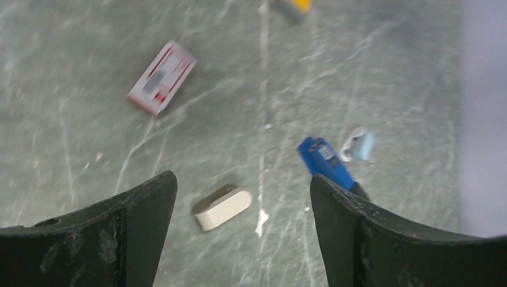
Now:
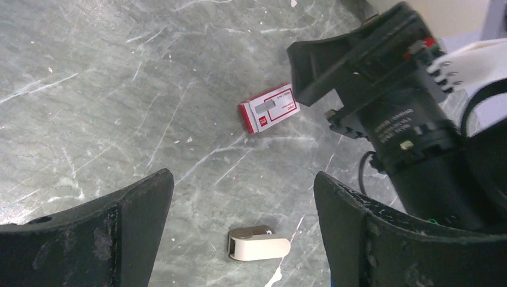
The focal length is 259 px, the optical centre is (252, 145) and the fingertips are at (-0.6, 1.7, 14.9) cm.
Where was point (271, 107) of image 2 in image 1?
[161, 78]
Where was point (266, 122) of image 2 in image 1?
[164, 96]
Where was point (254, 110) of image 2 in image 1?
[144, 92]
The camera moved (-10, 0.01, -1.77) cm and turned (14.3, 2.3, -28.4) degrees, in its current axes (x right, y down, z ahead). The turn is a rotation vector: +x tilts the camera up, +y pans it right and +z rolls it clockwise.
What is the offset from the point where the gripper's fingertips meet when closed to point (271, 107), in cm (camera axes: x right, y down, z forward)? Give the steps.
In image 1: (161, 78)
Lens distortion: small
Corrected for the turn = (161, 78) rotated by (-14.3, -2.3, 28.4) degrees = (181, 105)
Shift in x = 181 - 271 = -90 px
Pixels from centre = 181 - 252 = -71 px
Depth = (focal length * move right - pixels from centre * move ahead) / shift = (259 * (-10) - (-71) * (-1.77)) / (-90) = (-2590 - 125.67) / (-90) = -2715.67 / (-90) = 30.2 cm
Right of the camera = (x - centre x) * depth / focal length = (271 - 252) * 30.2 / 259 = 2.2 cm
Down from the camera = (y - centre y) * depth / focal length = (107 - 145) * 30.2 / 259 = -4.4 cm
From the fingertips = (right, down, depth) - fingertips = (2.2, -4.4, 30.2) - (-0.6, 1.7, 14.9) = (2.8, -6.1, 15.3) cm
Would closing now pinch that exact spot? no
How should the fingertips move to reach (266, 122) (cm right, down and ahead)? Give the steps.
In image 1: (164, 96)
Lens distortion: small
Corrected for the turn = (164, 96) rotated by (-14.3, -2.3, 28.4) degrees = (174, 121)
Shift in x = 174 - 266 = -92 px
Pixels from centre = 174 - 252 = -78 px
Depth = (focal length * move right - pixels from centre * move ahead) / shift = (259 * (-10) - (-78) * (-1.77)) / (-92) = (-2590 - 138.06) / (-92) = -2728.06 / (-92) = 29.7 cm
Right of the camera = (x - centre x) * depth / focal length = (266 - 252) * 29.7 / 259 = 1.6 cm
Down from the camera = (y - centre y) * depth / focal length = (122 - 145) * 29.7 / 259 = -2.6 cm
From the fingertips = (right, down, depth) - fingertips = (1.6, -2.6, 29.7) - (-0.6, 1.7, 14.9) = (2.2, -4.3, 14.8) cm
Would closing now pinch that exact spot? no
